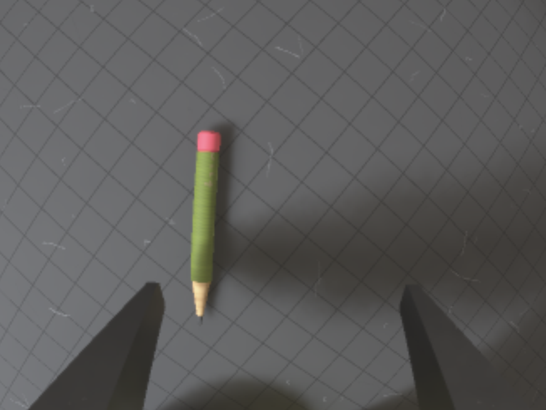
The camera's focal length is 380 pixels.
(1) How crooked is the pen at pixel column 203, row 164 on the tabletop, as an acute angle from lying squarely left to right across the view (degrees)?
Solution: About 86°.
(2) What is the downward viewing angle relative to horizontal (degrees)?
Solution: About 83°.
